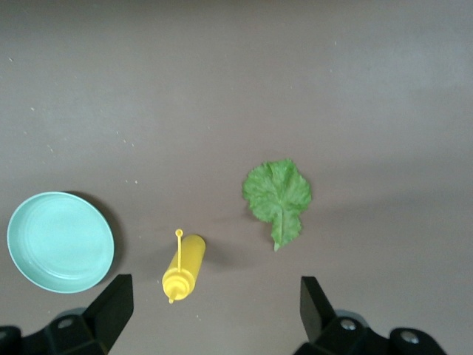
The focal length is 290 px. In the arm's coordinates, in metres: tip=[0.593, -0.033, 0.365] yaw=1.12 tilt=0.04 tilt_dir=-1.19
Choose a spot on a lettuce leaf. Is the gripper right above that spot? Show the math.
Lettuce leaf: at (278, 195)
Spot straight below the gripper: (235, 182)
Gap right in the picture ≈ 0.077 m
Gap up in the picture ≈ -0.023 m
Picture right, in the arm's axes = (cos(yaw), sin(yaw)) = (cos(1.12), sin(1.12)) = (0.436, 0.900)
Picture up, in the arm's axes = (-sin(yaw), cos(yaw)) = (-0.900, 0.436)
Move = gap right × picture right + gap up × picture up = 0.077 × (0.436, 0.900) + (-0.023) × (-0.900, 0.436) = (0.054, 0.059) m
Target = tip + move = (0.593, -0.033) + (0.054, 0.059) = (0.647, 0.026) m
Distance to move = √(0.054² + 0.059²) = 0.080 m
Lined up (within 0.02 m)? 0.080 ≥ 0.02, so no
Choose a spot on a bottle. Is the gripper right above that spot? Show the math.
Bottle: at (184, 268)
Spot straight below the gripper: (235, 182)
Gap right in the picture ≈ -0.072 m
Gap up in the picture ≈ -0.105 m
Picture right, in the arm's axes = (cos(yaw), sin(yaw)) = (cos(1.12), sin(1.12)) = (0.436, 0.900)
Picture up, in the arm's axes = (-sin(yaw), cos(yaw)) = (-0.900, 0.436)
Move = gap right × picture right + gap up × picture up = -0.072 × (0.436, 0.900) + (-0.105) × (-0.900, 0.436) = (0.063, -0.111) m
Target = tip + move = (0.593, -0.033) + (0.063, -0.111) = (0.656, -0.144) m
Distance to move = √(0.063² + (-0.111)²) = 0.128 m
Lined up (within 0.02 m)? 0.128 ≥ 0.02, so no
